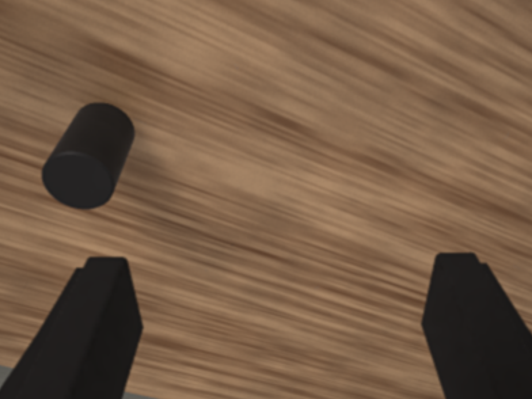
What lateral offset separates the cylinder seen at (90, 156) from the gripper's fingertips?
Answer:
left by 76 mm
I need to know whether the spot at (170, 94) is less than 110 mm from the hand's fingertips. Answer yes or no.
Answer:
no
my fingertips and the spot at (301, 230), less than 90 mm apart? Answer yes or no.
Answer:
no
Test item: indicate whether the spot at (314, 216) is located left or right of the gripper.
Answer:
right
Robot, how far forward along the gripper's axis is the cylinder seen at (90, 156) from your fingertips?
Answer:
106 mm
